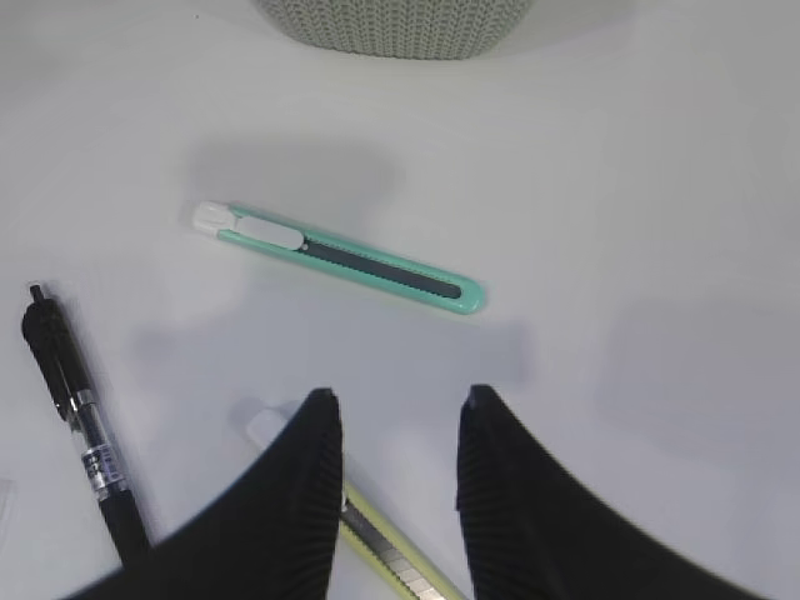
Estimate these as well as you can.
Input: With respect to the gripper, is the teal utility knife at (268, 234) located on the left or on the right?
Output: left
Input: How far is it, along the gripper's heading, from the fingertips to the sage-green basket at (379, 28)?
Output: 19.0cm
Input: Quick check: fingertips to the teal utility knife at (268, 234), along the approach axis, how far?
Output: 14.6cm
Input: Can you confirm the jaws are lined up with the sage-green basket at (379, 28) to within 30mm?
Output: no
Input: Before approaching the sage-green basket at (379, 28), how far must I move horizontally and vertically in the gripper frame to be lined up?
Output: left by 0.4cm; up by 6.1cm
